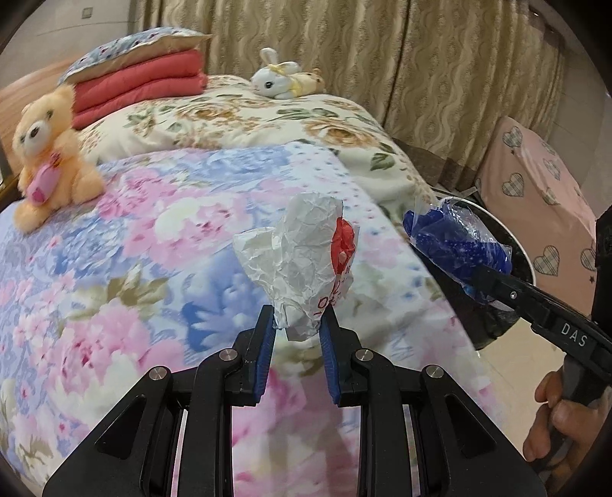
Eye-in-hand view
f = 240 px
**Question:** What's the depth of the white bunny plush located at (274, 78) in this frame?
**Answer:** 643 millimeters

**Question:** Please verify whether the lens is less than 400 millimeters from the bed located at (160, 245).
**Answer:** Yes

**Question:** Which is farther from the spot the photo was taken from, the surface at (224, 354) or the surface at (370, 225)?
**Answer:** The surface at (370, 225)

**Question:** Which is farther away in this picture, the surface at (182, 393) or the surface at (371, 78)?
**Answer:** The surface at (371, 78)

